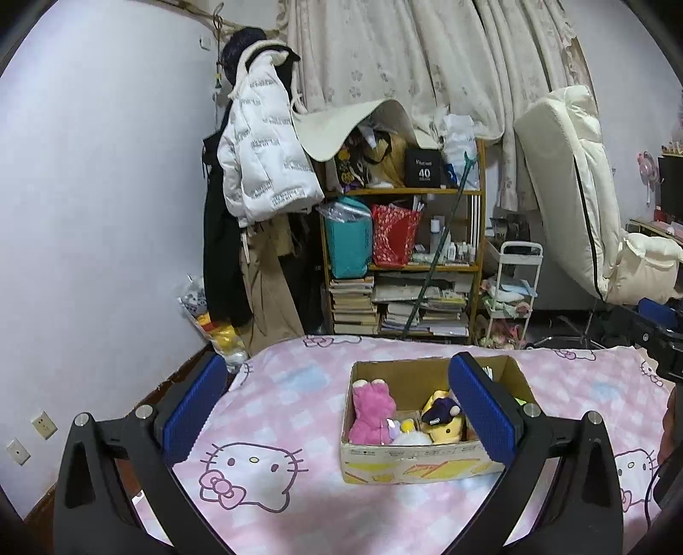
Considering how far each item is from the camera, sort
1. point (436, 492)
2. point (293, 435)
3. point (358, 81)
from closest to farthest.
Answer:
point (436, 492) → point (293, 435) → point (358, 81)

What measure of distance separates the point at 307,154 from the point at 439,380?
783 mm

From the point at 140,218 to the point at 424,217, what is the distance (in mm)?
1236

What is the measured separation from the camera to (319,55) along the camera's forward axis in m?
1.004

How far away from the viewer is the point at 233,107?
0.782 m

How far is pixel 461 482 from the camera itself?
9.60 inches

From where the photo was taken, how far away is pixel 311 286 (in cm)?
127.1

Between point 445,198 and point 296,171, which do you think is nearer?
point 296,171

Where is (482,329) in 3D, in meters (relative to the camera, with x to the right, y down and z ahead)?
(0.690, 0.245, 1.109)

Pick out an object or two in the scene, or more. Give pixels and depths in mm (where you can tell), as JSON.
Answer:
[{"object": "white jacket", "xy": [264, 149], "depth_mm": 742}, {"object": "wall", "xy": [106, 179]}, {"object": "curtain", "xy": [405, 64], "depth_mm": 1000}, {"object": "pink blanket", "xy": [277, 410], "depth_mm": 418}]

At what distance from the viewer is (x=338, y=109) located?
37.33 inches

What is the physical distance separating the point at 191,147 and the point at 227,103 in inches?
13.82

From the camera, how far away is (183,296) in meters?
0.986

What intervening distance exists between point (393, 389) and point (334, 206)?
81.3 centimetres

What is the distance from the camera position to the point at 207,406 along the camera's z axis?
80 mm

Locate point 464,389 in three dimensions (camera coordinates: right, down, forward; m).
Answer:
(0.049, 0.043, 0.087)

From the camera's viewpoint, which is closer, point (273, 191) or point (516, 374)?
point (516, 374)

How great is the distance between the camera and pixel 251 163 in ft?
2.423
